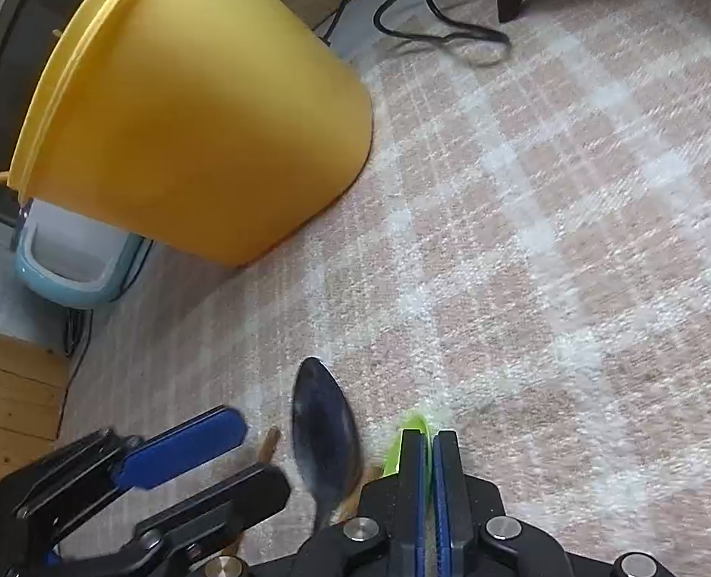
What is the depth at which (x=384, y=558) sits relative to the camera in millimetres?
69

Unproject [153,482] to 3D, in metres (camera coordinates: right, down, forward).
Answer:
(-0.084, 0.075, 0.150)

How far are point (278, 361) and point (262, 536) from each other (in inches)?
3.07

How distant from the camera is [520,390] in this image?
0.111 meters

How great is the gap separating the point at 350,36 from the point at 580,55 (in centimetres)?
19.4

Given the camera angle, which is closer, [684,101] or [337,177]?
[684,101]

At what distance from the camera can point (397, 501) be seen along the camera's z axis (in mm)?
83

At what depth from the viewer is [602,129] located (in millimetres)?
120

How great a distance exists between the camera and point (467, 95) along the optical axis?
0.170m

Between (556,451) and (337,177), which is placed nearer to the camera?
(556,451)

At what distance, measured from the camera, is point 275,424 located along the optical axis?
179 mm

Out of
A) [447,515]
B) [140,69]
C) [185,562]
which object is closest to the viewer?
[447,515]

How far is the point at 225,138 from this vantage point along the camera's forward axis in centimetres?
16.4

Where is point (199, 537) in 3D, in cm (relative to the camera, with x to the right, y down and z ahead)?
(-4.7, 6.9, 10.5)

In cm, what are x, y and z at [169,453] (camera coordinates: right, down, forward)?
(-7.6, 6.3, 15.4)

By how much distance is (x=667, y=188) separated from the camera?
3.89 inches

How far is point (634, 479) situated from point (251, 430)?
159 millimetres

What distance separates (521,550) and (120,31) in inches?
7.06

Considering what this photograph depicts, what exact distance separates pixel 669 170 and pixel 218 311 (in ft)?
0.767

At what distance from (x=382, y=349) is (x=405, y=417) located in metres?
0.027

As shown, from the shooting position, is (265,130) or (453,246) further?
(265,130)

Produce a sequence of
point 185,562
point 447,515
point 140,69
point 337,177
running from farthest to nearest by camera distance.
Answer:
point 337,177 → point 140,69 → point 185,562 → point 447,515

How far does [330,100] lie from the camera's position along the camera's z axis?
18.3 cm
